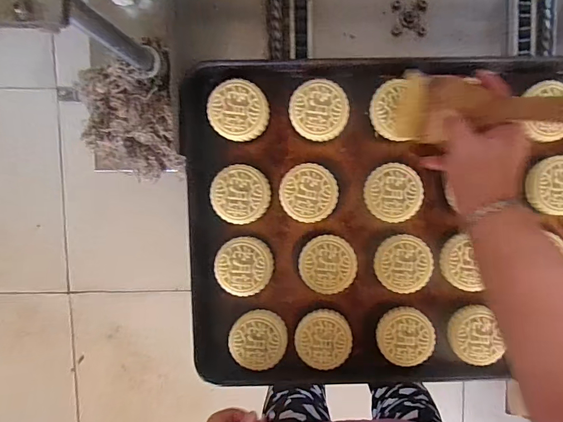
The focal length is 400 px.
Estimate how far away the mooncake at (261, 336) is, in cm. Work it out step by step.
Edges: (257, 309), (257, 371)
Physical size ≈ 7.8 cm
Size in pixels = 371 - 309 = 62 px
Distance = focal length · physical size / size in pixels = 400 · 7.8 / 62 = 50.3 cm
